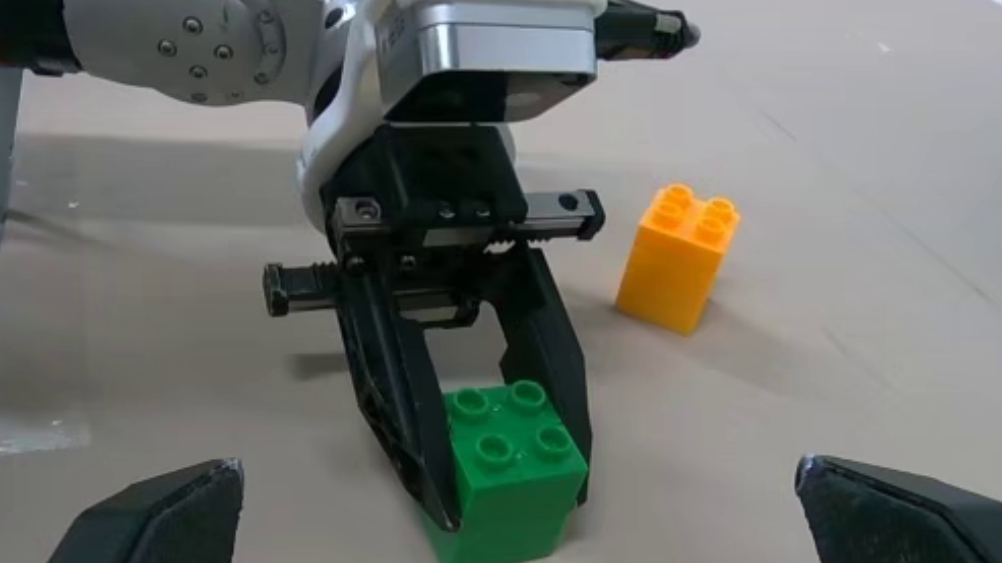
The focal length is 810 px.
how wide the yellow cube at (677,257) is in centimetres? Round it.
3 centimetres
How long is the yellow cube at (677,257) please in centimetres? Round it.
5 centimetres
What's the camera's distance to the yellow cube at (677,257) in centimetres? Round it.
27 centimetres
